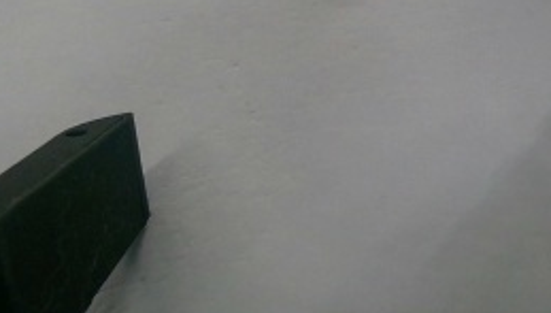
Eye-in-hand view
<question>I'd like the distance from the camera to point <49, 30>. (Unit: metres) A rough figure will do.</question>
<answer>Approx. 0.12 m.</answer>
<question>Point <192, 177> to point <124, 77>, how far in metres? A rough figure will do.</question>
<answer>Approx. 0.03 m.</answer>
<question>Say the depth of point <349, 62>. (Unit: metres) A rough figure will do.</question>
<answer>Approx. 0.11 m.</answer>
<question>From this vantage point, how far off is point <137, 41> in metres? A rough figure will do.</question>
<answer>Approx. 0.12 m.</answer>
<question>Camera distance of point <507, 231> in metres? A rough figure will do.</question>
<answer>Approx. 0.09 m.</answer>
<question>what depth is point <118, 73> at
(Unit: metres) A rough figure will do.</question>
<answer>Approx. 0.12 m.</answer>
<question>camera to point <124, 77> distance pls
(Unit: metres) A rough figure will do.</question>
<answer>Approx. 0.12 m.</answer>
<question>the depth at point <192, 177> in metres? A rough figure will do.</question>
<answer>Approx. 0.10 m.</answer>
